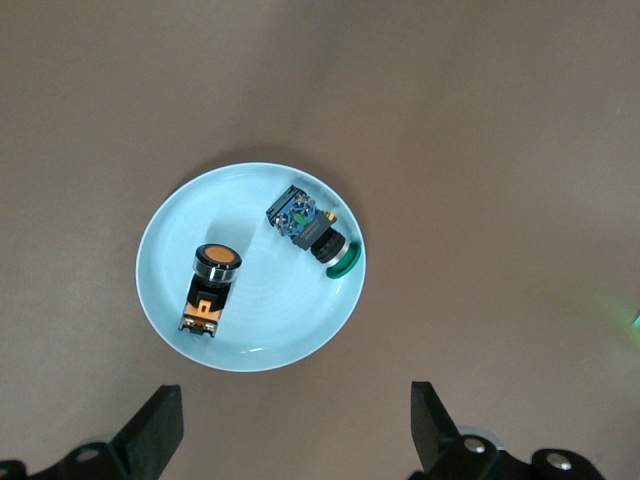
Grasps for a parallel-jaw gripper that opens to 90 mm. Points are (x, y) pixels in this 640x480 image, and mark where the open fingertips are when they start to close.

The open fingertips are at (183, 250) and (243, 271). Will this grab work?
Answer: Yes

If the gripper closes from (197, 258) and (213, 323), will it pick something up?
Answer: No

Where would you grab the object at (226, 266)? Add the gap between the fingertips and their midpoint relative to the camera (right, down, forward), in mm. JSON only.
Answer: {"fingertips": [[176, 275], [238, 291]], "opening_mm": 51, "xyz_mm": [-94, 32, 316]}

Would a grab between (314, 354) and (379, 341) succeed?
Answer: No

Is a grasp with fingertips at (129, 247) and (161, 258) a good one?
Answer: Yes

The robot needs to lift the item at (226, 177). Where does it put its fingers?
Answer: [[298, 262], [371, 245]]

